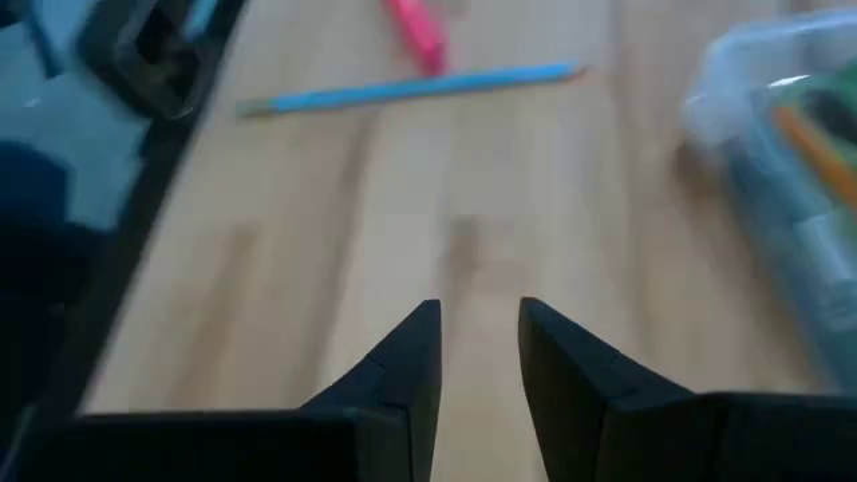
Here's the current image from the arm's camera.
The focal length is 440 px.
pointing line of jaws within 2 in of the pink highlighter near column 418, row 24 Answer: Nope.
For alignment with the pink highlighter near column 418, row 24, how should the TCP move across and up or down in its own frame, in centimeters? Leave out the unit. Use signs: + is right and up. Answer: -2.1, 8.5
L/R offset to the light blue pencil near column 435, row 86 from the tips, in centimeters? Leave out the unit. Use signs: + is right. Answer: -1.1
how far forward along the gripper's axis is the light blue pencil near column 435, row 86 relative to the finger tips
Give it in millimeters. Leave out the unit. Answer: 149
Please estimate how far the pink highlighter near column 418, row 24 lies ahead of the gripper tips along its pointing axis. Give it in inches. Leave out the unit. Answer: 6.6
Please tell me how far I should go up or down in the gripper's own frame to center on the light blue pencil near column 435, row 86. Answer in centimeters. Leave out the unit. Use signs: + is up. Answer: 5.4
